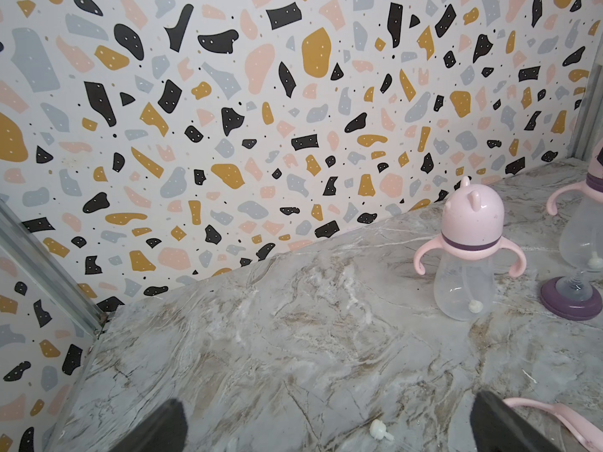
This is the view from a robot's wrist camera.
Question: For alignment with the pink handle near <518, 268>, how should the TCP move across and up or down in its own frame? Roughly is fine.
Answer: Aligning the claw with the pink handle near <518, 268> in the tool frame takes 25 centimetres right and 10 centimetres down.

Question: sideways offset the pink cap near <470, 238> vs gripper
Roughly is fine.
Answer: Roughly 17 centimetres right.

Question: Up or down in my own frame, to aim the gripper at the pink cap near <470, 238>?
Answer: For pointing at the pink cap near <470, 238>, the required vertical shift in the tool frame is down.

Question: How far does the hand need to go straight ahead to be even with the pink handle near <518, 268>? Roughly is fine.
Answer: Around 25 centimetres to go.

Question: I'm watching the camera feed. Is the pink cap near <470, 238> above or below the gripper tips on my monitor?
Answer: The pink cap near <470, 238> appears above the gripper tips in the picture.

